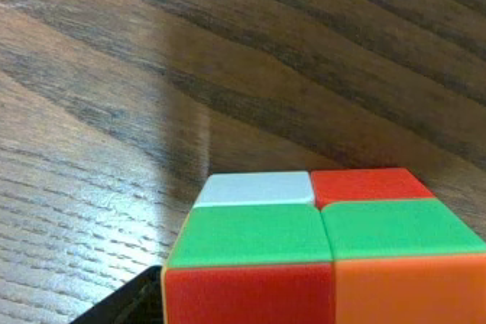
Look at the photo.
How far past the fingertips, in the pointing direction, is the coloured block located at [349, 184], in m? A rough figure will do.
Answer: 0.02
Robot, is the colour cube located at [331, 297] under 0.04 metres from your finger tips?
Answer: yes
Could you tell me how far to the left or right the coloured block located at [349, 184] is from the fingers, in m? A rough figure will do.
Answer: right by 0.01
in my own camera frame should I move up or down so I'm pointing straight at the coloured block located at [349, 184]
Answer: up
